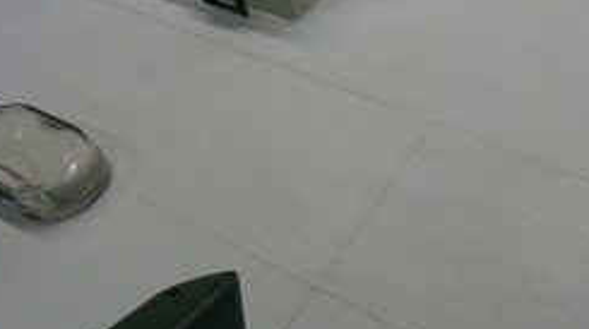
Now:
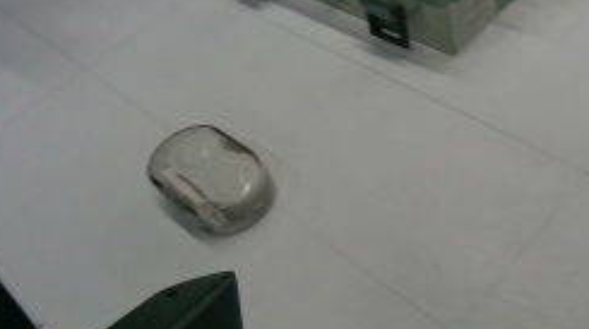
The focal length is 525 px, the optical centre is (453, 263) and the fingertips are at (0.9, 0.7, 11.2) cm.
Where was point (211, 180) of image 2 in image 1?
[29, 162]
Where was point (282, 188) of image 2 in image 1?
[118, 165]
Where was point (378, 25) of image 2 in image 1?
out of view
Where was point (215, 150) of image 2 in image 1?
[31, 129]
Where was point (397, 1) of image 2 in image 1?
out of view
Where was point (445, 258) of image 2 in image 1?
[302, 217]
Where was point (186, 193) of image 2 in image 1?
out of view
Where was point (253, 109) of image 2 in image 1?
[75, 86]
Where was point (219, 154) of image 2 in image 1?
[37, 134]
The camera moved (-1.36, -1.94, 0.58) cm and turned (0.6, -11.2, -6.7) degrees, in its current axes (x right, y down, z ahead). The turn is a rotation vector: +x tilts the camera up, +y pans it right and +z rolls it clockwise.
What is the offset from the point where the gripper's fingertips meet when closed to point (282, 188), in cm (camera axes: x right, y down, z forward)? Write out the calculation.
Same point in image 1: (118, 165)
Lens distortion: small
Without the rotation = (118, 165) rotated by (-0.6, 11.2, 6.7) degrees = (260, 150)
Shift in y = 150 - 188 = -38 px
Pixels from centre = 150 - 263 = -113 px
Depth = (focal length * move down - pixels from centre * move ahead) / shift = (525 * (-1.94) - (-113) * 0.58) / (-38) = (-1018.5 - (-65.54)) / (-38) = -952.96 / (-38) = 25.1 cm
Right of the camera = (x - centre x) * depth / focal length = (282 - 453) * 25.1 / 525 = -8.2 cm
Down from the camera = (y - centre y) * depth / focal length = (188 - 263) * 25.1 / 525 = -3.6 cm
Offset = (right, down, depth) - fingertips = (-8.2, -3.6, 25.1) - (0.9, 0.7, 11.2) = (-9.1, -4.3, 13.9) cm
Between the fingers? no
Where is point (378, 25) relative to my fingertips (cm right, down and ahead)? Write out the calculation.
Same point in image 1: out of view, so can't triangulate
Depth by eye ≈ 28.1 cm
Right of the camera ≈ -4.0 cm
Down from the camera ≈ -12.9 cm
Offset = (right, down, depth) - fingertips = (-4.0, -12.9, 28.1) - (0.9, 0.7, 11.2) = (-4.9, -13.6, 16.9) cm
Between the fingers? no
